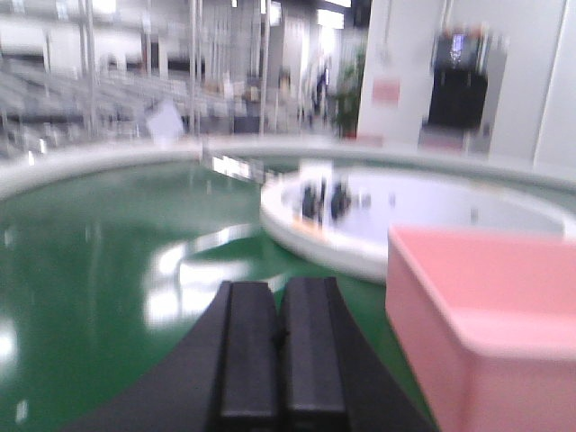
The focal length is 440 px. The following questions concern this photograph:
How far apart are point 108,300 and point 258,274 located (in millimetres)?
197

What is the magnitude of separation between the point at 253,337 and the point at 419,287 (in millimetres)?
348

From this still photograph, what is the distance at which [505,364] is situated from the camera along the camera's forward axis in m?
0.304

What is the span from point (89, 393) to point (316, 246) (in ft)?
1.220

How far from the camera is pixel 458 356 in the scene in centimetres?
32.9

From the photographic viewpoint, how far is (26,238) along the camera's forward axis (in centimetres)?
67.5

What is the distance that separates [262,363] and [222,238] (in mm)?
652

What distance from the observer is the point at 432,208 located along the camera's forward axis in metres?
1.144

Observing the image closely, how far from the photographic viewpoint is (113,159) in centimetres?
122.7

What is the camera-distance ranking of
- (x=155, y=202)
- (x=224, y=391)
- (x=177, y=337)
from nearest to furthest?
1. (x=224, y=391)
2. (x=177, y=337)
3. (x=155, y=202)

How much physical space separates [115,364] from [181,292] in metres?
0.149

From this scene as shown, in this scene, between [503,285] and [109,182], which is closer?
[503,285]

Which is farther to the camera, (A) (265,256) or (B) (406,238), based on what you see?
(A) (265,256)

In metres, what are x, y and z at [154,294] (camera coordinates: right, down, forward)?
(-0.147, 0.117, 0.541)

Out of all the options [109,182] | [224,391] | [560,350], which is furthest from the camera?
[109,182]

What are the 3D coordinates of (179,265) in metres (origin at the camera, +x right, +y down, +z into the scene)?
(-0.136, 0.095, 0.628)

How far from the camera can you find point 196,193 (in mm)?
1031

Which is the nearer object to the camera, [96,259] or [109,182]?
[96,259]

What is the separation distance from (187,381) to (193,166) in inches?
49.74

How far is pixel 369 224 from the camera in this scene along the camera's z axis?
1.166m

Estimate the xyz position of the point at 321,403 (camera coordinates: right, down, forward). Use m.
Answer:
(0.008, 0.036, 0.078)

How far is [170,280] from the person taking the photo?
1.913 feet

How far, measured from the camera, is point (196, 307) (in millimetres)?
520
